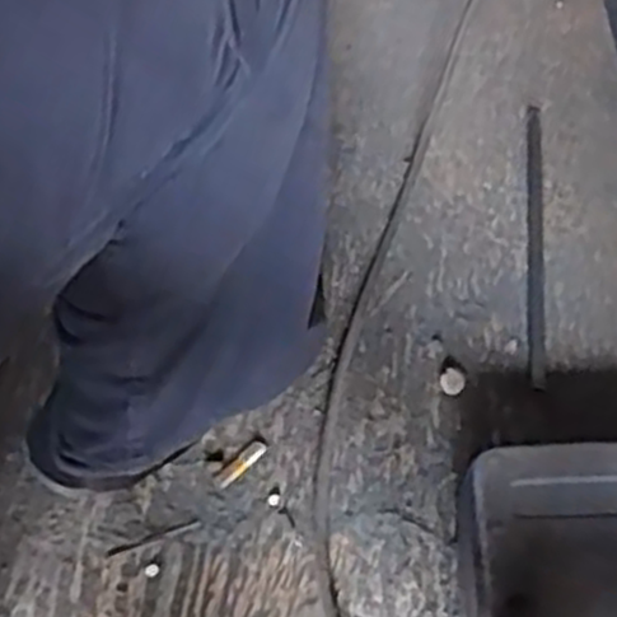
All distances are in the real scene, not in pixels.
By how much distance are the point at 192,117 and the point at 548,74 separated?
0.574m

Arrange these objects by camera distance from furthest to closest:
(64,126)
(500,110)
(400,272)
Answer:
(500,110)
(400,272)
(64,126)

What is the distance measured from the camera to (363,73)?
0.934m

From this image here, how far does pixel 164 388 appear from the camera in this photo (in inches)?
23.00

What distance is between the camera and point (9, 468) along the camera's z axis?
2.309ft

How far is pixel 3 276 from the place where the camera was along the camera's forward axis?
1.345 feet

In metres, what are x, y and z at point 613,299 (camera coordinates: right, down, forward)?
(0.238, -0.007, 0.744)

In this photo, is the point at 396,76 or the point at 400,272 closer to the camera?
the point at 400,272

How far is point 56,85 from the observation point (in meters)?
0.381

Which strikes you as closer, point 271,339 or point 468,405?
point 271,339

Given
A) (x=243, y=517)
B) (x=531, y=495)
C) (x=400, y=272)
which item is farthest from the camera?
(x=400, y=272)

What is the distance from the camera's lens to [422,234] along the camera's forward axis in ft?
2.659

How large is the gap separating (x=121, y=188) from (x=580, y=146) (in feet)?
1.803

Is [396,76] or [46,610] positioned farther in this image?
[396,76]

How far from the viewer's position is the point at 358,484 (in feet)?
2.211

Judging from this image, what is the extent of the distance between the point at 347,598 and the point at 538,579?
0.132 metres

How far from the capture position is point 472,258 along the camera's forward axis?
2.591 ft

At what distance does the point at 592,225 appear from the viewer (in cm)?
79.2

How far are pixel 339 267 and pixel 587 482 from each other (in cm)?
29.4

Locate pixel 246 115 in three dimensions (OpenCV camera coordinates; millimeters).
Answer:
(-28, -87, 437)

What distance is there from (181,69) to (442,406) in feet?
1.280

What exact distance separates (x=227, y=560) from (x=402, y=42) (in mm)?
550

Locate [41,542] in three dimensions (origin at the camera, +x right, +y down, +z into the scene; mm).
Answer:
(-179, 157, 669)
